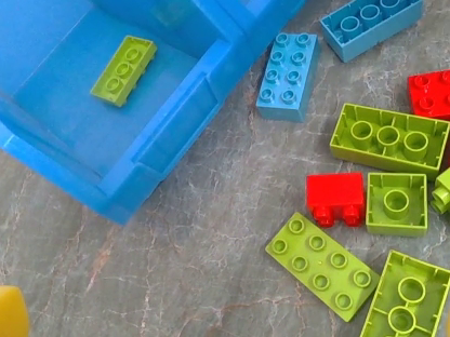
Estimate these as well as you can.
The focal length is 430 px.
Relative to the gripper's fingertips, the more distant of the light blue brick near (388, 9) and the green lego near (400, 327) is the light blue brick.
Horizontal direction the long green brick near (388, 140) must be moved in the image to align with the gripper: left.
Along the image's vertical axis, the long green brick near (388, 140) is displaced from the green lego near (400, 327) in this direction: up.
